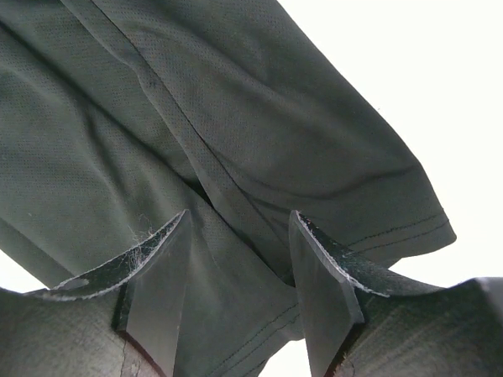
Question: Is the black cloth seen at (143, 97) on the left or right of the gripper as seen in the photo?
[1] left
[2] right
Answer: 1

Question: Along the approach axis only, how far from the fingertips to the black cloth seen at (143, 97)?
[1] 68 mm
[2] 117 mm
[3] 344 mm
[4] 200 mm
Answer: 1

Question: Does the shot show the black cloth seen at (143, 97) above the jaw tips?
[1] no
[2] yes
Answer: 2

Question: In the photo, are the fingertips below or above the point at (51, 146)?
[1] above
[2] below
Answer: 2

